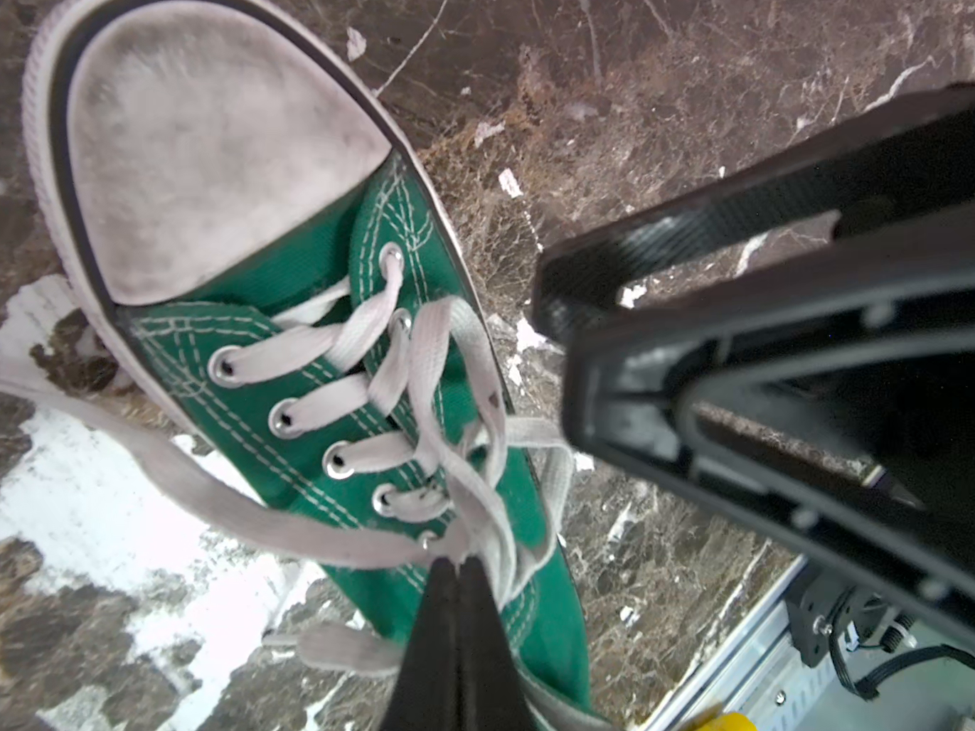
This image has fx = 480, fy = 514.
Q1. What is the distance between the camera and the scuffed white toe cap seen at [222, 139]? (Unit: cm)
A1. 9.9

Q2. Before I do anything, I need to know how wide the scuffed white toe cap seen at [222, 139] is. (Unit: cm)
A2. 5.5

